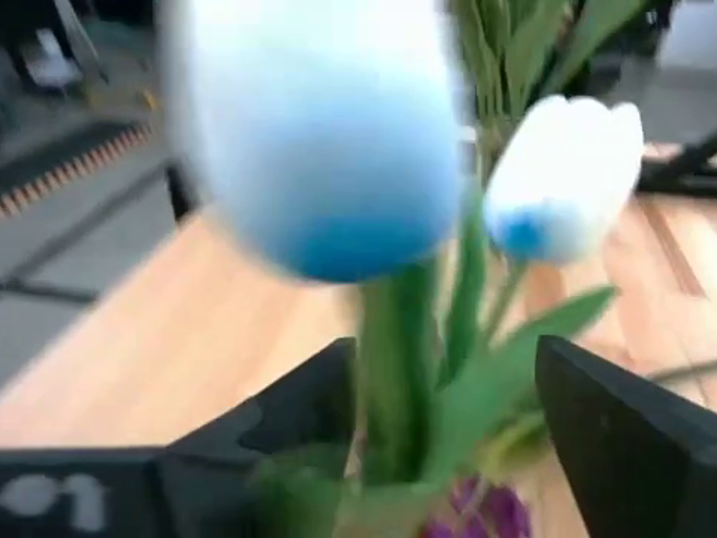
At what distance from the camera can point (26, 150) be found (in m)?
2.87

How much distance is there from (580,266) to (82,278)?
1.86 metres

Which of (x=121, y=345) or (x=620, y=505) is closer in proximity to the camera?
(x=620, y=505)

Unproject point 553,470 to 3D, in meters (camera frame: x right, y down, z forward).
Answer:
(0.120, 0.124, 0.285)

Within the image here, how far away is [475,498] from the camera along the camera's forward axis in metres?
0.25

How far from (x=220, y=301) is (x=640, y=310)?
1.151 feet

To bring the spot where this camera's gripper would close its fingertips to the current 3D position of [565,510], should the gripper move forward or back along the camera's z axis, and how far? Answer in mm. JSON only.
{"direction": "forward", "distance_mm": 156}

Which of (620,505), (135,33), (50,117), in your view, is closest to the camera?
(620,505)

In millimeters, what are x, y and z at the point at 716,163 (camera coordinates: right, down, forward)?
(478, -141, 599)

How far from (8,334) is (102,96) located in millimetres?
2580

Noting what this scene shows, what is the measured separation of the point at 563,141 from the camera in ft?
0.40

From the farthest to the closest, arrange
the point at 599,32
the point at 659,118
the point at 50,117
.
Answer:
the point at 50,117, the point at 659,118, the point at 599,32

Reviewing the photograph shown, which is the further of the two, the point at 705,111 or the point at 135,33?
the point at 135,33

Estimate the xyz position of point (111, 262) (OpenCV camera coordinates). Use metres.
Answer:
(-0.943, -0.025, 1.954)

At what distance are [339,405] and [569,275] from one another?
1.368 feet

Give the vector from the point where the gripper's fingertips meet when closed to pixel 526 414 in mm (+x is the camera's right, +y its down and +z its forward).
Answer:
(87, 74, 193)

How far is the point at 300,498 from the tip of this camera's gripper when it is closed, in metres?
0.05

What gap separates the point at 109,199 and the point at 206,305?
2295 millimetres

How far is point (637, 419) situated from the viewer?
0.211 feet

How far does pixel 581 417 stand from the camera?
0.263 ft

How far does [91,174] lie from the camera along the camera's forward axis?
261.2 cm

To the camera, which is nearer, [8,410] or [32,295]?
[8,410]

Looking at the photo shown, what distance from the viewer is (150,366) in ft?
1.03

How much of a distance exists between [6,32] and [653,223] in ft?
13.25

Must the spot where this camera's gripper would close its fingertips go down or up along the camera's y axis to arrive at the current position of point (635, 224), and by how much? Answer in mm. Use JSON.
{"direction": "up", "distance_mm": 71}

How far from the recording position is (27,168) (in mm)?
2683

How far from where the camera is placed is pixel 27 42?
3.44 meters
